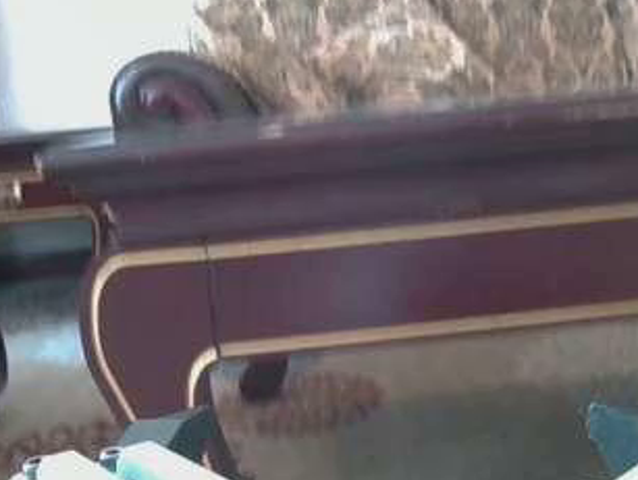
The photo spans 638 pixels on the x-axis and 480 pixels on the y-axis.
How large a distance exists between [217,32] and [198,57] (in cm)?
17.7

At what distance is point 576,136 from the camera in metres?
0.693

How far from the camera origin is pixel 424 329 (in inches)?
29.47

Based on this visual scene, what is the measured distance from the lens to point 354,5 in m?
2.389

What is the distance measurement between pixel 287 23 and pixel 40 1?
35.13 inches

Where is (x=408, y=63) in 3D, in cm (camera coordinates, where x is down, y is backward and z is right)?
(-47.6, -220.2, 24.3)

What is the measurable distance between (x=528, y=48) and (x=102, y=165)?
6.455ft

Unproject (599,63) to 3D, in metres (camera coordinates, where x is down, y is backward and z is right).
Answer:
(-0.529, -2.410, 0.841)

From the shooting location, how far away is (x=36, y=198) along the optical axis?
1.965 meters

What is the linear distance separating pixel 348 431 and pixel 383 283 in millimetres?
642

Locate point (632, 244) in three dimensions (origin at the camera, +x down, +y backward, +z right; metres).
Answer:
(0.004, -0.734, 0.286)

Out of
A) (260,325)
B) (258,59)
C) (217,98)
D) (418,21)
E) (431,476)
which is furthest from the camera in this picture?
(418,21)

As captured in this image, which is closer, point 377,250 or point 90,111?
point 377,250

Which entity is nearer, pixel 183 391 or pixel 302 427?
pixel 183 391

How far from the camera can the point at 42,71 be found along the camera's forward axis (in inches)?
108.73

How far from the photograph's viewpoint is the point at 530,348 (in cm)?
161.1

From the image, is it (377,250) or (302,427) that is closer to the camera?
(377,250)

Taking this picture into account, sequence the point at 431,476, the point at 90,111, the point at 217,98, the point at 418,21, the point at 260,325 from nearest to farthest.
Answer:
the point at 260,325
the point at 431,476
the point at 217,98
the point at 418,21
the point at 90,111

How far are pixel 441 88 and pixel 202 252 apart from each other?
1.535 m

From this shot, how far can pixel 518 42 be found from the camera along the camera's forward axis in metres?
2.410

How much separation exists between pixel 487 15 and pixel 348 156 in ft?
6.191

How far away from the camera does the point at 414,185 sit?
717 millimetres

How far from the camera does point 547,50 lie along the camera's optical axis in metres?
2.407
